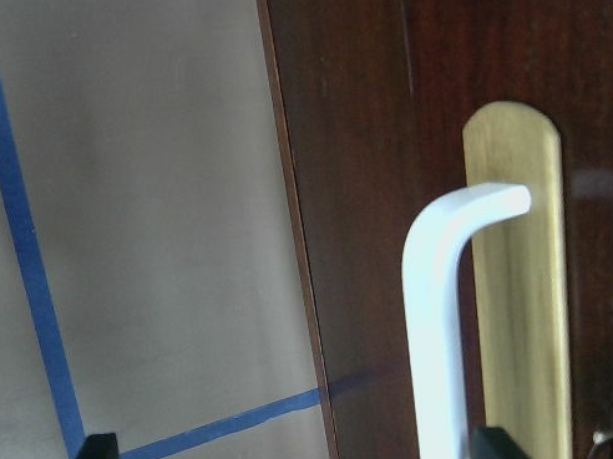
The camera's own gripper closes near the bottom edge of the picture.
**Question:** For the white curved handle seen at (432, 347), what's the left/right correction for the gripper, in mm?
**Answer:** Around 35mm to the right.

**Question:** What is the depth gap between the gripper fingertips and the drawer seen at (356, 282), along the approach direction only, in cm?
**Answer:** About 9.7cm, forward only.

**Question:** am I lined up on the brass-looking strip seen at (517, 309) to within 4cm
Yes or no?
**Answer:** No.

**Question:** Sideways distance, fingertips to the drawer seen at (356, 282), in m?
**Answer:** About 0.035m to the right.

